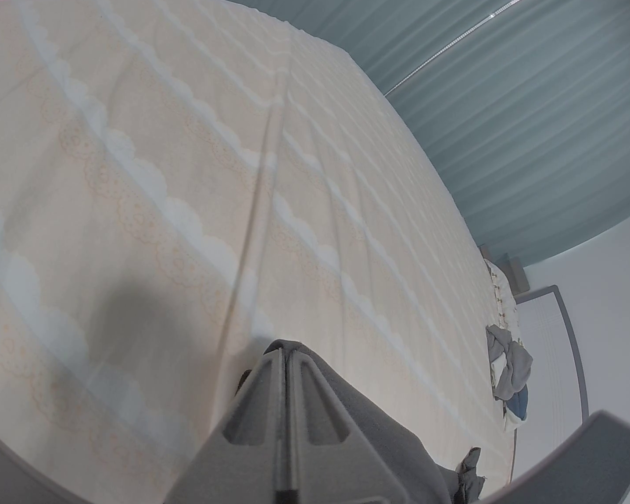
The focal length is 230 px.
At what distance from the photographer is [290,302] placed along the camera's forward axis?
13.8cm

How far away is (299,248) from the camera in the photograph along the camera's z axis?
6.27 inches

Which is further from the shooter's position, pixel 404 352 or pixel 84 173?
pixel 404 352

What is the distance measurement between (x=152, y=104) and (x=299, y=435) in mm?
189

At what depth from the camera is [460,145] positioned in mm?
1217

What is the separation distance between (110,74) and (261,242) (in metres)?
0.160

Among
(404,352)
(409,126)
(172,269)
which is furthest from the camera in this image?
(409,126)

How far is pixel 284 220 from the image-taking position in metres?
0.159

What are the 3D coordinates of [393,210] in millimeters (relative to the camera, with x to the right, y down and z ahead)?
(116, -59, 326)

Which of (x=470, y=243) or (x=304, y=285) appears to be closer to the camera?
(x=304, y=285)

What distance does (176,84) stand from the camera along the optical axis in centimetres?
12.8

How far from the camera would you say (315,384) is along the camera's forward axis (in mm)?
74

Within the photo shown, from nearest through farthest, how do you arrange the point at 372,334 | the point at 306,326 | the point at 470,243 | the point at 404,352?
the point at 306,326
the point at 372,334
the point at 404,352
the point at 470,243

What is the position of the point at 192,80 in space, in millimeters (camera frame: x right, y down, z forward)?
(-98, -144, 142)

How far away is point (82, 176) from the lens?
69 mm

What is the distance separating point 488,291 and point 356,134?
1.071m

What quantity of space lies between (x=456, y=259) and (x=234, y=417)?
2.119 ft

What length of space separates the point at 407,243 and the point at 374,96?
67.8 centimetres

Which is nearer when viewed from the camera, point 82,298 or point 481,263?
point 82,298

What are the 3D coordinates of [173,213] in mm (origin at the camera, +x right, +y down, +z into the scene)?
(-72, -20, 102)

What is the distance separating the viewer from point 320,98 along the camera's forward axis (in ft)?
1.034

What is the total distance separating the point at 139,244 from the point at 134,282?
0.71 inches

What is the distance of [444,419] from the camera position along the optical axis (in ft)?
0.807
